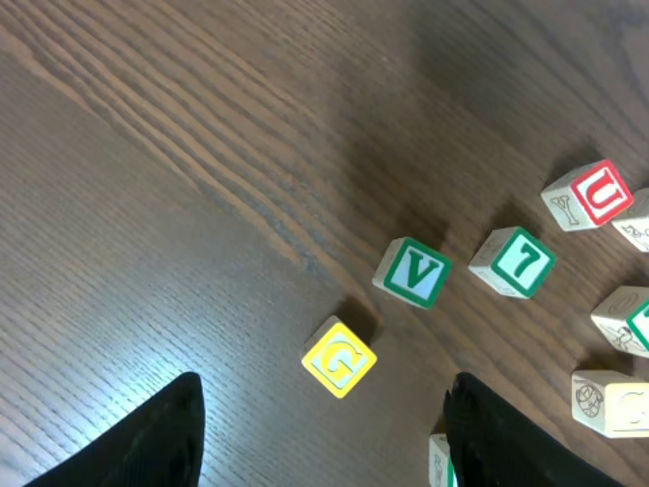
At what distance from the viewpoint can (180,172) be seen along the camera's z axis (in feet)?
0.849

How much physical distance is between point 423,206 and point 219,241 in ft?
0.411

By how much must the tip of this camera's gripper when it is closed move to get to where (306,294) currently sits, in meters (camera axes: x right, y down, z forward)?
(-0.009, -0.004, 0.167)

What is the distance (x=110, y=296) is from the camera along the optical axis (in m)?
0.252

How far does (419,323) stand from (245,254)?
0.113m

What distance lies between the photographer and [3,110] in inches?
9.90

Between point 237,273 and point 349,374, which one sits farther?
point 237,273

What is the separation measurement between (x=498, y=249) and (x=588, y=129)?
0.112 m

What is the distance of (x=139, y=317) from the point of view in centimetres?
25.3

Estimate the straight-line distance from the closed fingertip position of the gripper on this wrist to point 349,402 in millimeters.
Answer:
177

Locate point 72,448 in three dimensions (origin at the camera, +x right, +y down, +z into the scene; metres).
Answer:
(-0.143, 0.116, 0.246)

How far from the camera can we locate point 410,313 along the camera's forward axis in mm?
267

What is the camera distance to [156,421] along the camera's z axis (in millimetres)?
70

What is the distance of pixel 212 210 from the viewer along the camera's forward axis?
259mm

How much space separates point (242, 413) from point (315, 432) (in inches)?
1.75

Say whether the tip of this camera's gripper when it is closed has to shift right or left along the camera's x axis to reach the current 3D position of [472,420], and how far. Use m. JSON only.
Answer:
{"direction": "right", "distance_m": 0.029}

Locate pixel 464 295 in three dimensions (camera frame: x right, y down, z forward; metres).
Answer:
(0.086, 0.032, 0.270)

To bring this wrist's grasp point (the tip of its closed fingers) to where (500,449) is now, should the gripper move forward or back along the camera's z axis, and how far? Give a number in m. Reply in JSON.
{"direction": "back", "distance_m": 0.027}

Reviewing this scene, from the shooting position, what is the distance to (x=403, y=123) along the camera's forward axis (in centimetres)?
27.2

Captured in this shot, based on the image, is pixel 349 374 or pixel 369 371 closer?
pixel 349 374

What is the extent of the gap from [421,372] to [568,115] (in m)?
0.189

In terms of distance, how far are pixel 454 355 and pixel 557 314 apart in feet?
0.233

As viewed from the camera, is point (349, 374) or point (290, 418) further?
point (290, 418)

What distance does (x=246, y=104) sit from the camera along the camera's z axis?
26.4 centimetres

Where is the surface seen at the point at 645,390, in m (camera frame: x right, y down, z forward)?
(0.182, 0.083, 0.246)
